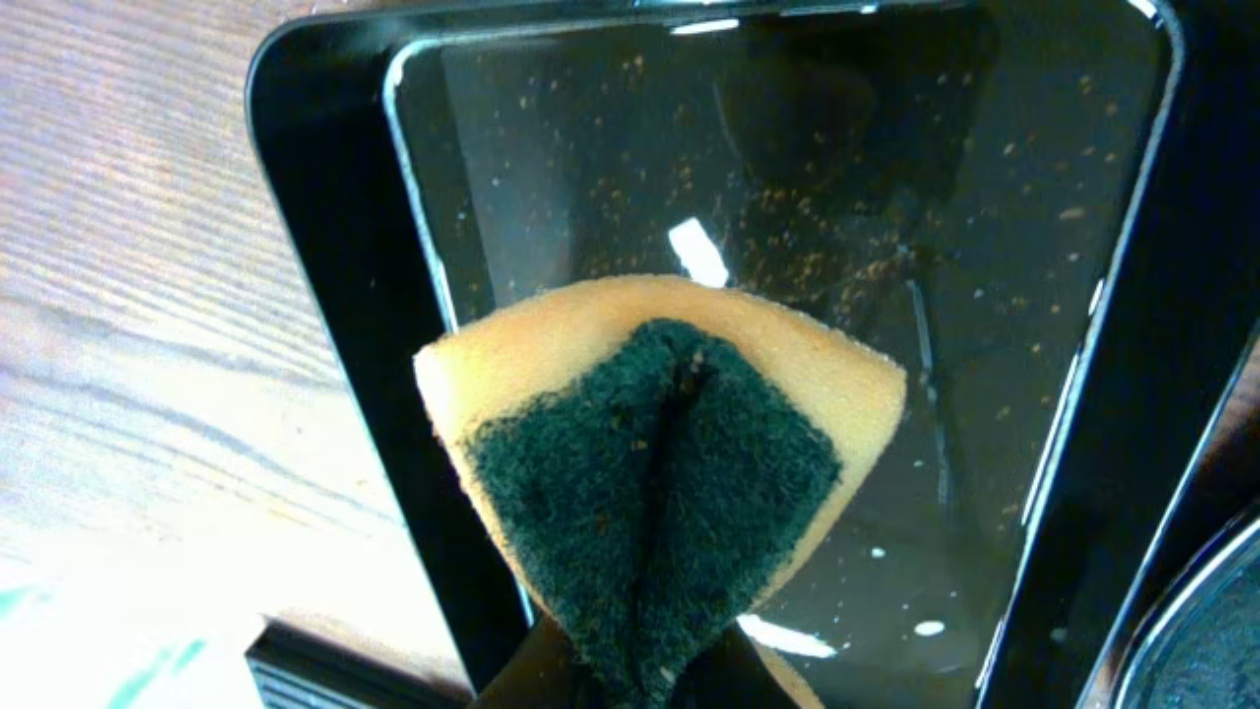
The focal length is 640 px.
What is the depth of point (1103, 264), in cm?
14.0
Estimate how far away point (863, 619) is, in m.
0.220
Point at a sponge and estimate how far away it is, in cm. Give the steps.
Location: (662, 416)
Edges: (504, 555), (820, 325)
Size in pixels = sqrt((820 - 504)^2 + (555 - 325)^2) = 391 px
Physical size: about 4.5 cm
Depth = focal length * physical size / size in pixels = 640 * 4.5 / 391 = 7.4 cm
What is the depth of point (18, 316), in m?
0.272
